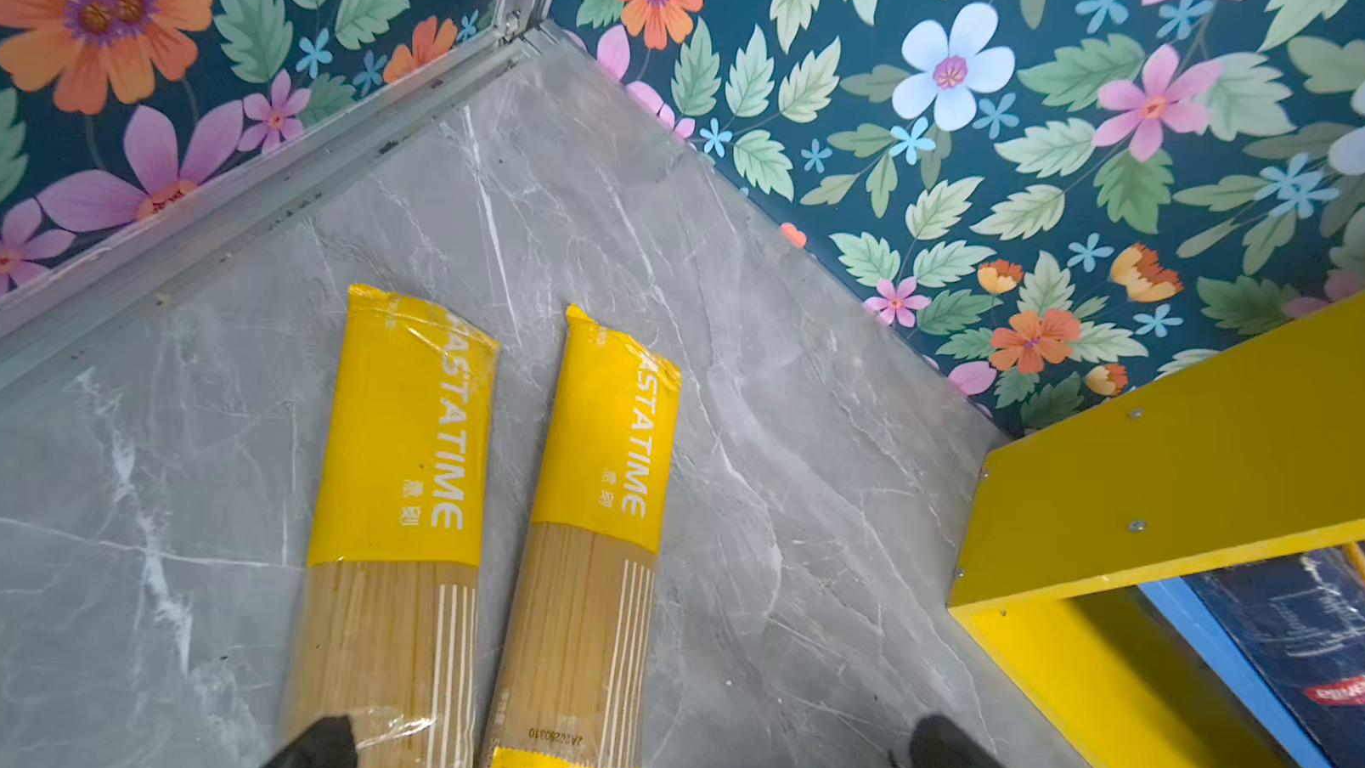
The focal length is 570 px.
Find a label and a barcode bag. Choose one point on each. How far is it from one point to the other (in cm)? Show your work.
Label: at (406, 455), depth ≈ 28.8 cm
Barcode bag: at (383, 664), depth ≈ 24.7 cm
Difference in the image plane ≈ 8.3 cm
Depth difference = 28.8 - 24.7 = 4.1 cm
Straight-line distance = √(difference in the image plane² + depth difference²) = √(8.3² + 4.1²) = 9.3 cm
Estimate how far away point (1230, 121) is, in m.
0.43
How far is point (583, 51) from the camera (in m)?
0.59
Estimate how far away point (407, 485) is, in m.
0.28
